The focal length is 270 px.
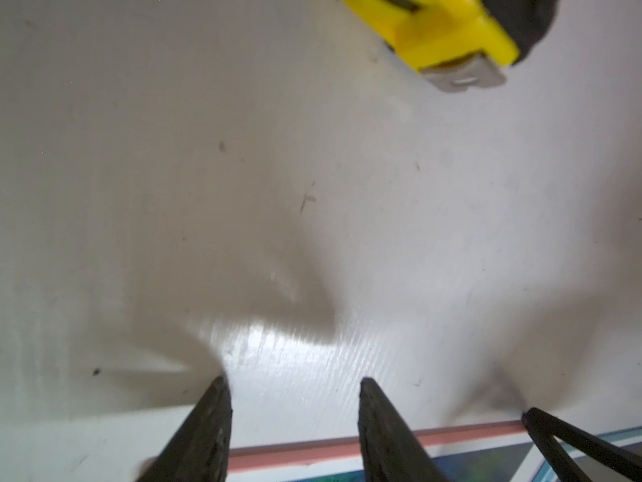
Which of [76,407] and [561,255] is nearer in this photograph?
[76,407]

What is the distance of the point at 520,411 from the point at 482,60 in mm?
218

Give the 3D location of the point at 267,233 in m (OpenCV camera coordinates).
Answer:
(-0.017, -0.002, 0.082)

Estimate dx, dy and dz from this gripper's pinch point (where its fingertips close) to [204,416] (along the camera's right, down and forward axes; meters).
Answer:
(-0.024, -0.003, -0.022)

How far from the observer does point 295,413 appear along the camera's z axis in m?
0.113

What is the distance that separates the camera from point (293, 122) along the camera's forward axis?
7.4cm

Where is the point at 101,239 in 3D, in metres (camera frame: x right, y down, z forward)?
(-0.057, 0.000, 0.065)

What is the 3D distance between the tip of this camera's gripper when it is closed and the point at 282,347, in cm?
1.5

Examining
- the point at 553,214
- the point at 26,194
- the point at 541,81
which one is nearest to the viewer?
the point at 26,194

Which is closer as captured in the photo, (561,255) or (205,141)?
(205,141)

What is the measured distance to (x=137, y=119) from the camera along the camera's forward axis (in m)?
0.060

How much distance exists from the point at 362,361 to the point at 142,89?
11.7 centimetres

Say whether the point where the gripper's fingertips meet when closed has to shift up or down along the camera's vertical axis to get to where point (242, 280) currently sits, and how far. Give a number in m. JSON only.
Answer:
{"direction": "up", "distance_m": 0.038}

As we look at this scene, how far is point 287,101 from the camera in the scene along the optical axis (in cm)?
7.2

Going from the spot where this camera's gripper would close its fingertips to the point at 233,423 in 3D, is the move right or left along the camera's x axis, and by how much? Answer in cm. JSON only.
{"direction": "left", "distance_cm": 2.5}

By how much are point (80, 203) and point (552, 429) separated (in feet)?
0.910

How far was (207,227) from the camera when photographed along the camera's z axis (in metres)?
0.074

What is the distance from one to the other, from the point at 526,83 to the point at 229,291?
12.2cm

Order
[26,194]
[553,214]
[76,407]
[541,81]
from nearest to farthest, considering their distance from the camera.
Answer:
[26,194]
[76,407]
[541,81]
[553,214]

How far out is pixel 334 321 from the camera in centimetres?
10.5

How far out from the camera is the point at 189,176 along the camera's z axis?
68mm

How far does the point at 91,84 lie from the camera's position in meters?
0.055

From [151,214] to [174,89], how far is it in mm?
30

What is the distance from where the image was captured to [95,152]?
0.058m

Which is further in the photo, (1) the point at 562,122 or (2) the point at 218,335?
(1) the point at 562,122

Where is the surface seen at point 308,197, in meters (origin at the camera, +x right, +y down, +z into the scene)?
(-0.004, -0.012, 0.083)

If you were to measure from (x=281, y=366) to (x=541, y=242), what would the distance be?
0.130m
